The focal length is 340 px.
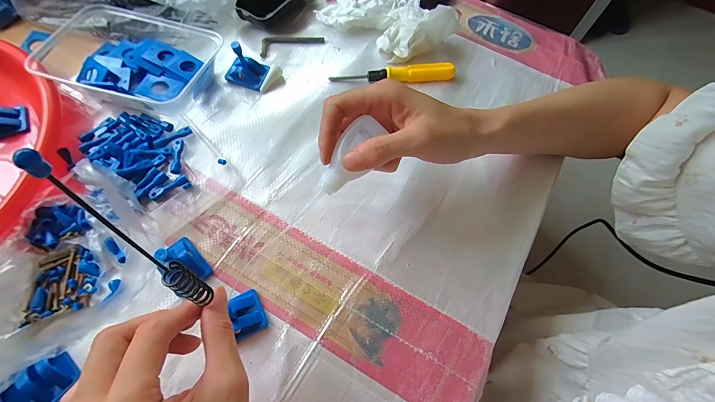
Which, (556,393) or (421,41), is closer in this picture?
(556,393)

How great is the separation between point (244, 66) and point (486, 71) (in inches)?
11.37

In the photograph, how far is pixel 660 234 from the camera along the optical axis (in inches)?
12.39

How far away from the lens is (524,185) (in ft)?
1.152

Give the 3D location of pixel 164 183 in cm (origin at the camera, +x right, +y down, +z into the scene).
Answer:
(-18.6, -1.7, 32.4)

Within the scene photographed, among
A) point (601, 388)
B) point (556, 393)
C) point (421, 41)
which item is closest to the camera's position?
point (601, 388)

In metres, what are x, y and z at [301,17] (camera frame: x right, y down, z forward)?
(-0.073, -0.241, 0.440)

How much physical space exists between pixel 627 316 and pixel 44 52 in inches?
27.18

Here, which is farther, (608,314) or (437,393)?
(608,314)

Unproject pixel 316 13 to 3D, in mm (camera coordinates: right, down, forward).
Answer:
(-52, -237, 422)

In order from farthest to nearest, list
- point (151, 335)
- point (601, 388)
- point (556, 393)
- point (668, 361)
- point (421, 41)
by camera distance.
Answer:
point (421, 41), point (556, 393), point (601, 388), point (668, 361), point (151, 335)

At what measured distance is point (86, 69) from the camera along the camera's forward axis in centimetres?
37.0

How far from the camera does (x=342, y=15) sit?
0.409 metres

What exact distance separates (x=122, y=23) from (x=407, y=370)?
0.480 meters

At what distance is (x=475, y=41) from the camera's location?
435 millimetres

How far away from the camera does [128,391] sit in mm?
154

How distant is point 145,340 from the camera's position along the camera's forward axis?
173 millimetres

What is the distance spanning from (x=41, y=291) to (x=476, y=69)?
497 millimetres

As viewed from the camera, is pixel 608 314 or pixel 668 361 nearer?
pixel 668 361

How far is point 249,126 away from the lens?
14.15 inches

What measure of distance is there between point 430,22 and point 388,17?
0.052 metres

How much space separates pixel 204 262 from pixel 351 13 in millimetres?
329

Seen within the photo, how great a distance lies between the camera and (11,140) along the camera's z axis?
345 millimetres
